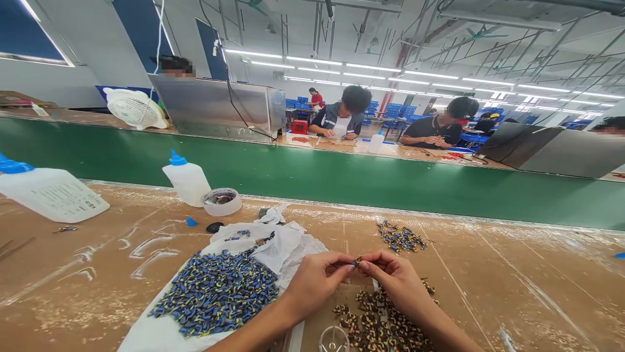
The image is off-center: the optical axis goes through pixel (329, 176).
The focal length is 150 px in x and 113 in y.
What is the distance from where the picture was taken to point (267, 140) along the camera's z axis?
1.026 m

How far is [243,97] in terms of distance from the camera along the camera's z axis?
0.850 metres

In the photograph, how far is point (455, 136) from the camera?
1.559 metres

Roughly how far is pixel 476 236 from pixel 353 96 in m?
1.173

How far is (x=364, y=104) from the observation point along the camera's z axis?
117.7 cm

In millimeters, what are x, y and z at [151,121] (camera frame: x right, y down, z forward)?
(-1185, -482, 1031)

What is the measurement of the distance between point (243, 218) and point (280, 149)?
29.76 inches

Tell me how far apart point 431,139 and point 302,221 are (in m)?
1.481

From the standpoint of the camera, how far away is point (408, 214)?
19.61 inches

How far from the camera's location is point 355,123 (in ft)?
4.605

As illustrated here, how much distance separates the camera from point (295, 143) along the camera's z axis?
1.109 m

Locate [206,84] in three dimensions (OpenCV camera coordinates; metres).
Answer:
(-0.621, -0.614, 0.783)

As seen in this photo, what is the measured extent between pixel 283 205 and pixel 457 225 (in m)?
0.539

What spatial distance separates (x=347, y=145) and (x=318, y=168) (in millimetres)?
386

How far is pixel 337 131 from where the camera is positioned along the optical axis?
1696 mm

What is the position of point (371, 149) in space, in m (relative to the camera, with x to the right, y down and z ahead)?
(0.298, -0.246, 1.080)

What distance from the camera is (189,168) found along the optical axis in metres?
0.378
